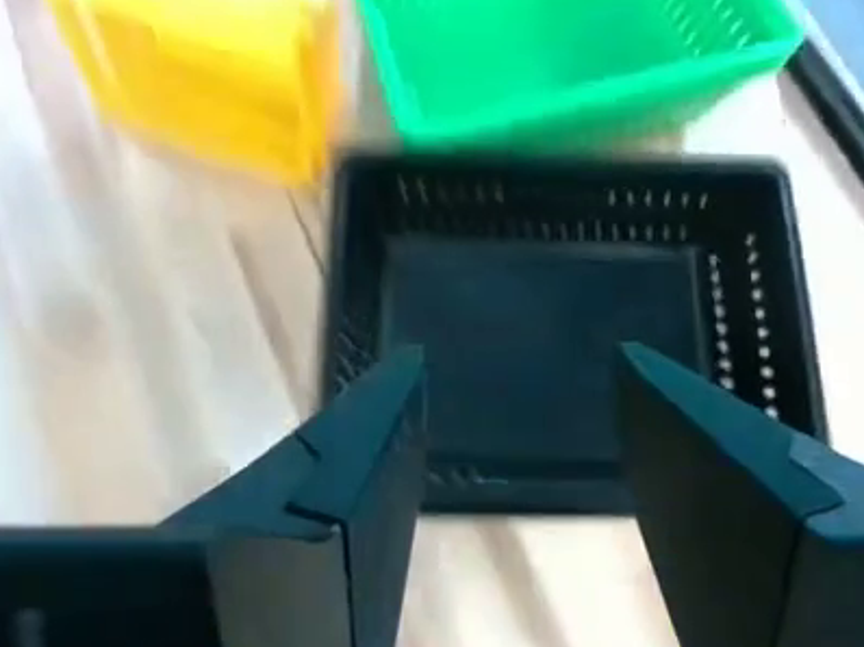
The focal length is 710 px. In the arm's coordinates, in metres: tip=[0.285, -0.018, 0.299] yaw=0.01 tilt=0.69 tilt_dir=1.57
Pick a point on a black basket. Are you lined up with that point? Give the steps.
Black basket: at (563, 331)
Going straight down, the gripper lands at: (479, 477)
Gap right in the picture ≈ 0.027 m
Gap up in the picture ≈ 0.048 m
Picture right, in the arm's axes = (cos(yaw), sin(yaw)) = (cos(0.01), sin(0.01)) = (1.000, 0.010)
Picture up, in the arm's axes = (-sin(yaw), cos(yaw)) = (-0.010, 1.000)
Move = gap right × picture right + gap up × picture up = 0.027 × (1.000, 0.010) + 0.048 × (-0.010, 1.000) = (0.027, 0.048) m
New position = tip + move = (0.285, -0.018) + (0.027, 0.048) = (0.312, 0.030) m
Distance to move = √(0.027² + 0.048²) = 0.055 m
Lined up (within 0.02 m)? 0.055 ≥ 0.02, so no
